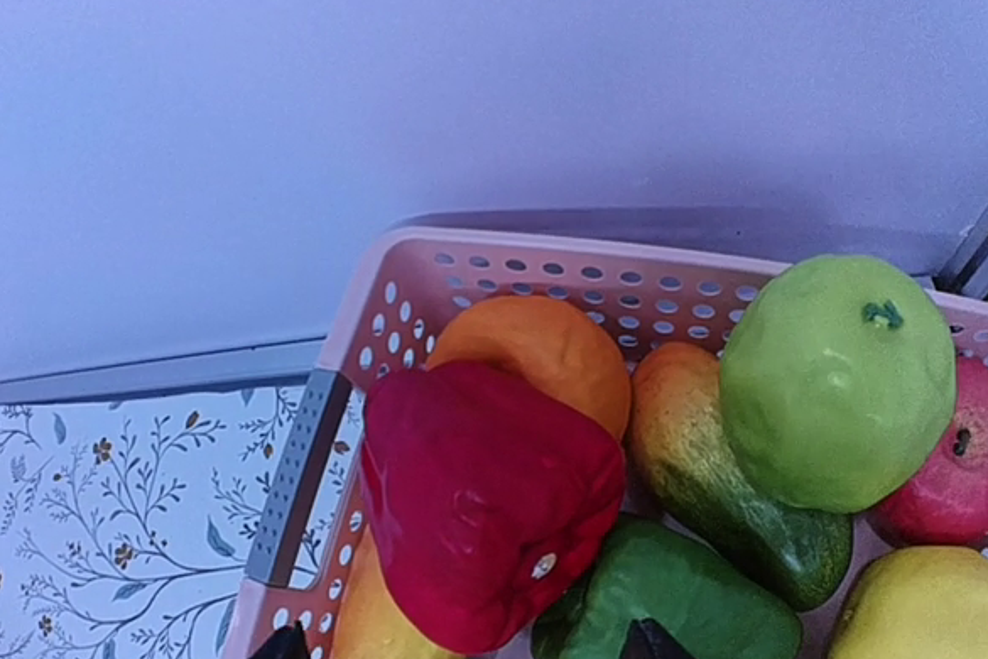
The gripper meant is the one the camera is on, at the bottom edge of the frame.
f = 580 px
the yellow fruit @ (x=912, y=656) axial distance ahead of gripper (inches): 0.4
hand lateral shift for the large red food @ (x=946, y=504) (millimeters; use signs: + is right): +166
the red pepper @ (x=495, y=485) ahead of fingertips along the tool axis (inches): 1.8
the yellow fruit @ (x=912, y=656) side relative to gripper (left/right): right
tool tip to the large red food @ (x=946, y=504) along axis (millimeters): 46
